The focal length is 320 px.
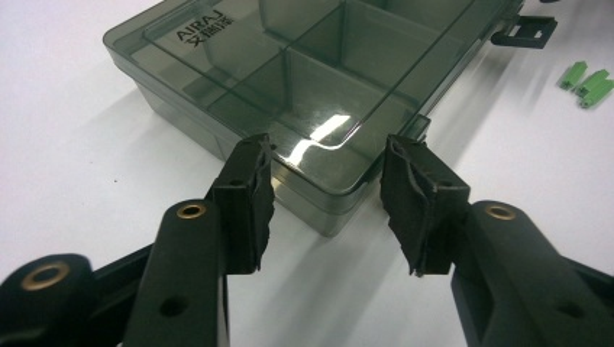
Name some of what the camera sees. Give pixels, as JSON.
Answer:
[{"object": "box", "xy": [326, 71]}]

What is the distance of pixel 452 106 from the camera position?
0.179 m

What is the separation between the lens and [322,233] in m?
0.136

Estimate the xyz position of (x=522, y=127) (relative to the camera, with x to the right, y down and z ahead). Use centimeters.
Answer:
(11.7, -2.5, 17.0)

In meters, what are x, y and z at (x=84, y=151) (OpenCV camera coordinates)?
(-0.117, -0.012, 0.164)

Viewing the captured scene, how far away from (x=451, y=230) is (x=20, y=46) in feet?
0.931

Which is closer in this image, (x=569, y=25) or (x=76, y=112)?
(x=76, y=112)

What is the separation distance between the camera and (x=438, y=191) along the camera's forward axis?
0.072 metres

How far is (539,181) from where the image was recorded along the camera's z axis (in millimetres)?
151

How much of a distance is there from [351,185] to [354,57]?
0.362 feet

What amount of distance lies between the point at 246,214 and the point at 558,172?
16.0 cm

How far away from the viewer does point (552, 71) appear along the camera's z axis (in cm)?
19.5

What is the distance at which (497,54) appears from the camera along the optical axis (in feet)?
0.672

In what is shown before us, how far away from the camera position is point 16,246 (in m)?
0.136

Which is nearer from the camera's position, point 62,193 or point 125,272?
point 125,272

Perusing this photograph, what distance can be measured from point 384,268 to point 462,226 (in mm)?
62

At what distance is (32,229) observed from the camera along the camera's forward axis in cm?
14.0

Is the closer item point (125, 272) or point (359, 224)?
point (125, 272)
